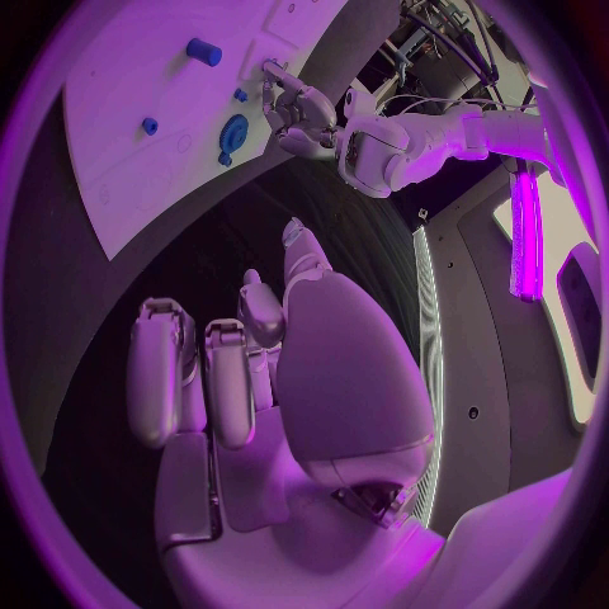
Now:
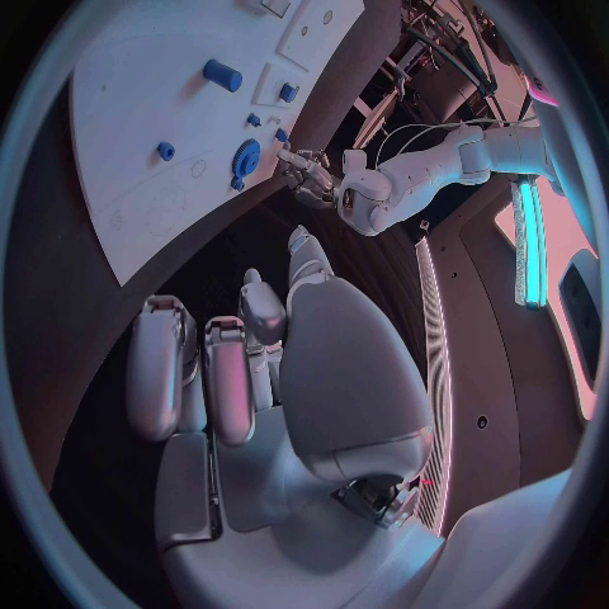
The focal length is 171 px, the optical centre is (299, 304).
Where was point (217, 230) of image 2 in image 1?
[207, 207]
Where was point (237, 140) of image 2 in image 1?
[224, 115]
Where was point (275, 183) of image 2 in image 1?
[267, 161]
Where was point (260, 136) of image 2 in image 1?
[248, 111]
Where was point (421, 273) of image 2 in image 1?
[418, 261]
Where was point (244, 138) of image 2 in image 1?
[231, 114]
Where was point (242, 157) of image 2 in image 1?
[230, 133]
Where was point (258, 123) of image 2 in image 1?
[245, 98]
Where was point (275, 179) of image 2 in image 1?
[267, 157]
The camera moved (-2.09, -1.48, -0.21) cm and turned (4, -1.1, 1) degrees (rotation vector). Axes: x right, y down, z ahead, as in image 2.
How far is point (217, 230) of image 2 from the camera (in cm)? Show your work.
Match in image 1: (207, 207)
Lens distortion: too large to triangulate
Depth ≈ 36.7 cm
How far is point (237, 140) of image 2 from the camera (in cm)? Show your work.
Match in image 1: (224, 115)
Lens distortion: too large to triangulate
Depth ≈ 20.6 cm
